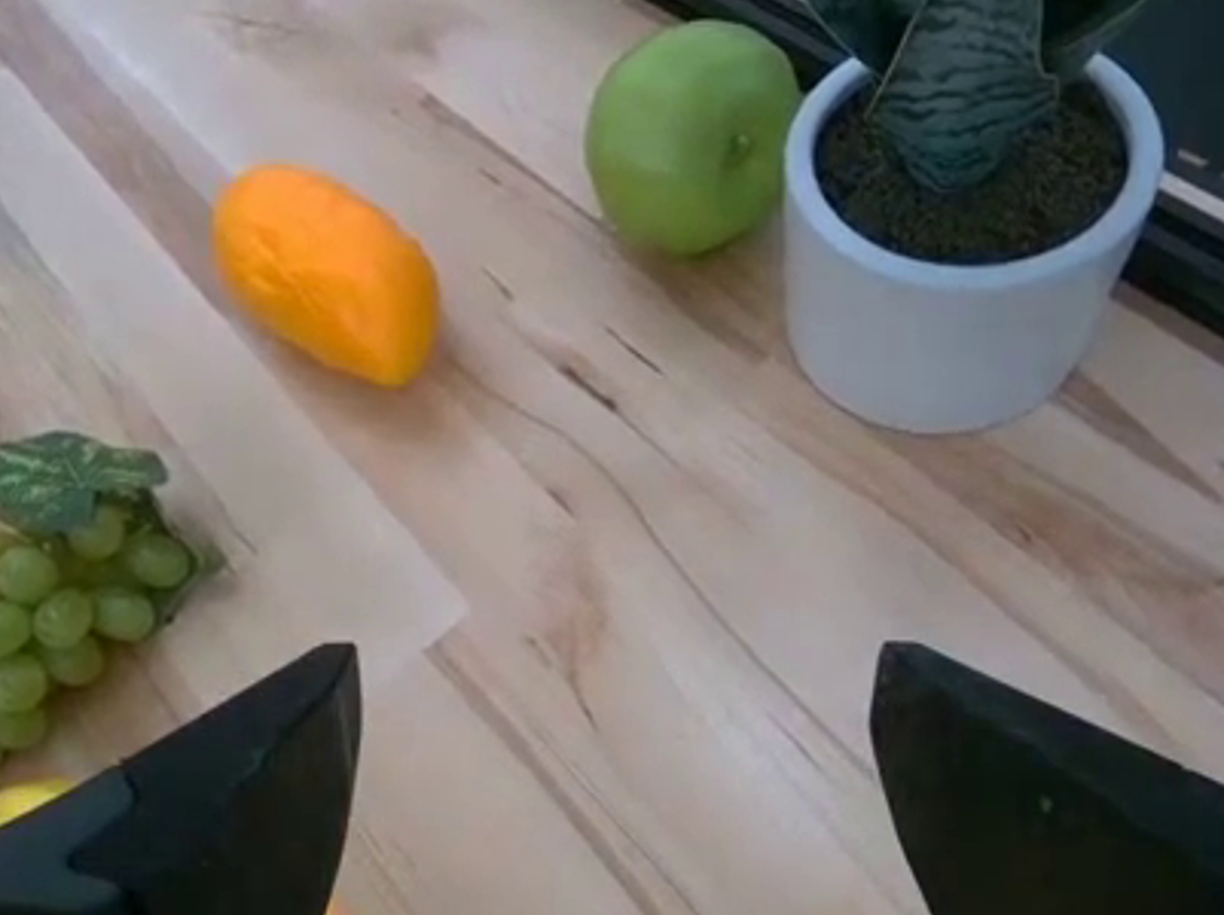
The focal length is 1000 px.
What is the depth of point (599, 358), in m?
0.35
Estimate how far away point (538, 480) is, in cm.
33.2
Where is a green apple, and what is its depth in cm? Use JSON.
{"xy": [691, 111], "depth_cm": 30.9}
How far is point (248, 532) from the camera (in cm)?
34.9
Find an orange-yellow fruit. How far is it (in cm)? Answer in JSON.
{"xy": [325, 269], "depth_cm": 32.9}
